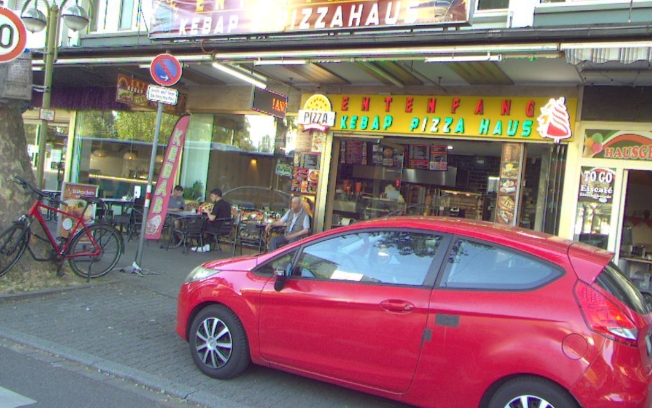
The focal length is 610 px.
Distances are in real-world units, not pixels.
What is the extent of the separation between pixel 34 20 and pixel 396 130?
6.47m

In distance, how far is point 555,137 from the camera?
9070 mm

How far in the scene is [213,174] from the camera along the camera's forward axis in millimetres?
13440

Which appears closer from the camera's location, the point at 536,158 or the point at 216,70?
the point at 216,70

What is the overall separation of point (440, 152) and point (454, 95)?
361cm

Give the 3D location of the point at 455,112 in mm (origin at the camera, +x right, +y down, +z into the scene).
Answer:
(2132, -1442, 9920)

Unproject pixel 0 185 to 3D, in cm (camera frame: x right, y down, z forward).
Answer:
(-385, -21, 731)

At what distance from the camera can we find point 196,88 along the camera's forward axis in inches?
517

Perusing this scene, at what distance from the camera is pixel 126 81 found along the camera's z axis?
1181 centimetres

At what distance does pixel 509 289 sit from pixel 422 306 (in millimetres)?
574

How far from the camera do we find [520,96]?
31.2 ft

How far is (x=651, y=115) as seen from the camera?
8.52 metres

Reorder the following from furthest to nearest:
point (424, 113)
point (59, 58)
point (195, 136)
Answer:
point (195, 136), point (59, 58), point (424, 113)

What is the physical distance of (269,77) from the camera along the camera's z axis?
1131cm

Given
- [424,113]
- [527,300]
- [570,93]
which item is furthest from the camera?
[424,113]

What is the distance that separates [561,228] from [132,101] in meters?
8.20

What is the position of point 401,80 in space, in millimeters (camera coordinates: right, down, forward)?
(1285, -1996, 10161)

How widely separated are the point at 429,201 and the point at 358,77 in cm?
613

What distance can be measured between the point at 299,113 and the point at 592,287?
8.36m

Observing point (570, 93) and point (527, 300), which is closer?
point (527, 300)

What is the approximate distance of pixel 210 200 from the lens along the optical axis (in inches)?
529

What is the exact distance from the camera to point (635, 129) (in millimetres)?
8636

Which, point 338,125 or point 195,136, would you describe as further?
point 195,136
